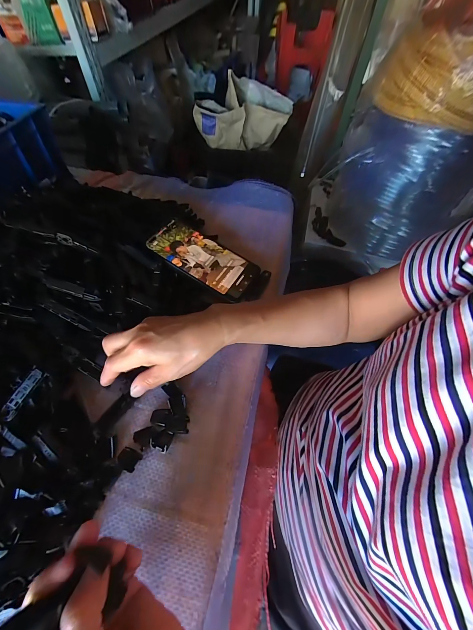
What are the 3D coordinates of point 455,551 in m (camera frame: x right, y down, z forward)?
(0.118, 0.130, 0.146)

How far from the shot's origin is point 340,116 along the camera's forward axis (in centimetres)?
93.0

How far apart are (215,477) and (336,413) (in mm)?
156

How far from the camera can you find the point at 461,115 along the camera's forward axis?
0.52 metres

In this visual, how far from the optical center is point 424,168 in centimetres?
61.9

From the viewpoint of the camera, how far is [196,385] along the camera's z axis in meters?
0.30

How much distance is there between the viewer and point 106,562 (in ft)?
0.50

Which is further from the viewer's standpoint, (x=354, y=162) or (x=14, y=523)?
(x=354, y=162)

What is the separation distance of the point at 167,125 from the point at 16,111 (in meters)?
0.68

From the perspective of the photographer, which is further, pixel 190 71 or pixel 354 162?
pixel 190 71

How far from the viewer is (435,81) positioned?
516mm

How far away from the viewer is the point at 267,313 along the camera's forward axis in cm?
28.1

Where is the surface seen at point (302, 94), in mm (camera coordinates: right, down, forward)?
(505, -1760, 2212)

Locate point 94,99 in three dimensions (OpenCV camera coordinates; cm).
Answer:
(-43.5, -64.7, 78.3)

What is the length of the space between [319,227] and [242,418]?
71.3 cm

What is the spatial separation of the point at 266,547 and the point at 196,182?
110.5 centimetres

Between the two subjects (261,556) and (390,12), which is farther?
(390,12)

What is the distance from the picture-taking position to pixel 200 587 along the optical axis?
0.20 m

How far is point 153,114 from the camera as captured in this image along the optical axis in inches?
37.77

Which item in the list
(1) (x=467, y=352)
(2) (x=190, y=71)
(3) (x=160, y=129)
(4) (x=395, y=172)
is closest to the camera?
(1) (x=467, y=352)

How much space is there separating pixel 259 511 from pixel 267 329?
0.24 metres

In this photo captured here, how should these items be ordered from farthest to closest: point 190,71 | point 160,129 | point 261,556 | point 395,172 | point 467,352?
point 190,71 → point 160,129 → point 395,172 → point 261,556 → point 467,352

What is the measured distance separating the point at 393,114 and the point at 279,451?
71.8cm
